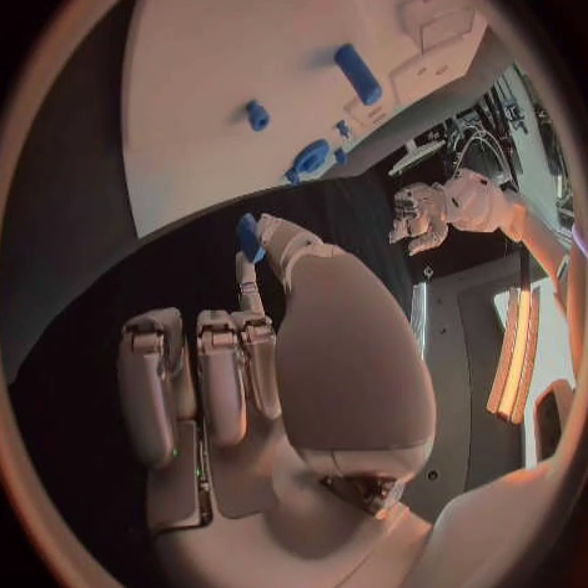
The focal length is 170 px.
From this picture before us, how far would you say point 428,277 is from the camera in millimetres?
2211

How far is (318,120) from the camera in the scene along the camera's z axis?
16.0 centimetres

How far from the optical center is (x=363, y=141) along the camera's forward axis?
30.2cm

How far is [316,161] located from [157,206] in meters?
0.22

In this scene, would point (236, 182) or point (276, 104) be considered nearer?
point (276, 104)

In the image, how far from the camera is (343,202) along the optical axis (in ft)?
3.82

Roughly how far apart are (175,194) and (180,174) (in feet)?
0.09

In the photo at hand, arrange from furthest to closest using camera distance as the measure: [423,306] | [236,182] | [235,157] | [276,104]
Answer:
[423,306], [236,182], [235,157], [276,104]

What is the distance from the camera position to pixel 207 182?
151 millimetres

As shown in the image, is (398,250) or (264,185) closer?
(264,185)

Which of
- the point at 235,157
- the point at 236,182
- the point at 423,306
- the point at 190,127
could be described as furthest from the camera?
the point at 423,306

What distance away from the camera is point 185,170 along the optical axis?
0.11 metres

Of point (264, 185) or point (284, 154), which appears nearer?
point (284, 154)

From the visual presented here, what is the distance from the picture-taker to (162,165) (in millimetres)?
86

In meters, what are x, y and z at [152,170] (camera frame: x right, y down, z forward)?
(-0.100, -0.071, 0.083)

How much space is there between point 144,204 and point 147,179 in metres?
0.03

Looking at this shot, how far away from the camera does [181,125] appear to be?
6.8 centimetres

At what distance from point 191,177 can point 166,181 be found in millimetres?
26

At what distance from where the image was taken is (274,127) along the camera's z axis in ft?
0.44

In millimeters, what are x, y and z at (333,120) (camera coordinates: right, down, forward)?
(54, -182, 174)

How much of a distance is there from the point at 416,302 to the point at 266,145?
257.6 centimetres

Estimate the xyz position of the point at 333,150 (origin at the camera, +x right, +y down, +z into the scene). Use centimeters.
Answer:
(7.7, -21.9, 27.4)

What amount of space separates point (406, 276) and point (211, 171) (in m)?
2.51
